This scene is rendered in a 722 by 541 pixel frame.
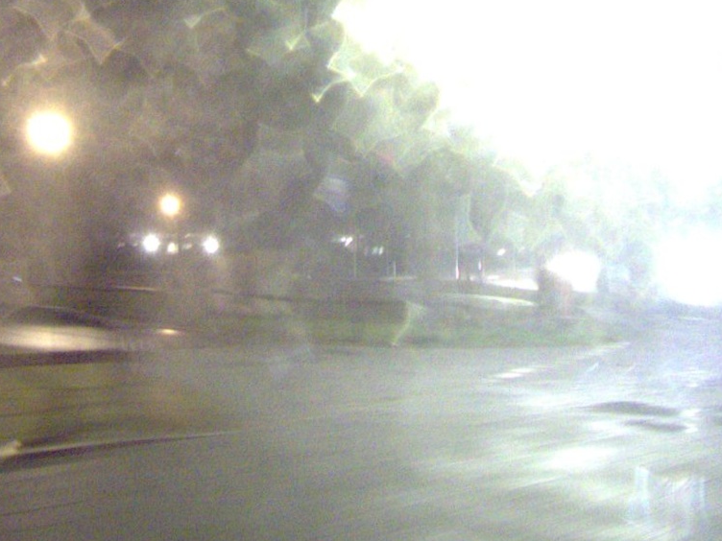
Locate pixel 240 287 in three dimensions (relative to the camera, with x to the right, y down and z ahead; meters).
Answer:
(-2.75, 0.36, 21.57)

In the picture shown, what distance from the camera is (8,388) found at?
861 cm

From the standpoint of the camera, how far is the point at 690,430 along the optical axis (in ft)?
28.3

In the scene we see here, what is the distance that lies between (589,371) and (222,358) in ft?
14.8

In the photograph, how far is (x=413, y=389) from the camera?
10.1 meters

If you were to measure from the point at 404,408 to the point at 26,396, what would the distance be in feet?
11.4

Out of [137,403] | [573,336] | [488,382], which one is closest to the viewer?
[137,403]

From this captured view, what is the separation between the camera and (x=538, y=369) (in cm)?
1227

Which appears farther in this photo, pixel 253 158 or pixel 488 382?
pixel 253 158

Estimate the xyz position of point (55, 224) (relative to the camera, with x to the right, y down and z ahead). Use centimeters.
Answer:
(-1382, -200, 4149)

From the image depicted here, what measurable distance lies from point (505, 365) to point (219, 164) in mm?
28461

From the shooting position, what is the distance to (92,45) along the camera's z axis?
8246mm

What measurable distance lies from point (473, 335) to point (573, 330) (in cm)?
178

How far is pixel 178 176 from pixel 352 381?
32.3 metres

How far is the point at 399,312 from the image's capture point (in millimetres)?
20175

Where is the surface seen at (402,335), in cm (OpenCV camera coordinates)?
(63, 105, 1658)

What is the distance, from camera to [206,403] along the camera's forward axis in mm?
8771

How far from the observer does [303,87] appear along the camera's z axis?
46516 millimetres

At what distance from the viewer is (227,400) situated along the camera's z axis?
8.98m

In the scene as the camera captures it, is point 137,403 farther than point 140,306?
No

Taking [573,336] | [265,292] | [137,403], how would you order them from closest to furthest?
[137,403] → [573,336] → [265,292]

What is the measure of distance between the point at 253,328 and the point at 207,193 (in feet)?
67.6
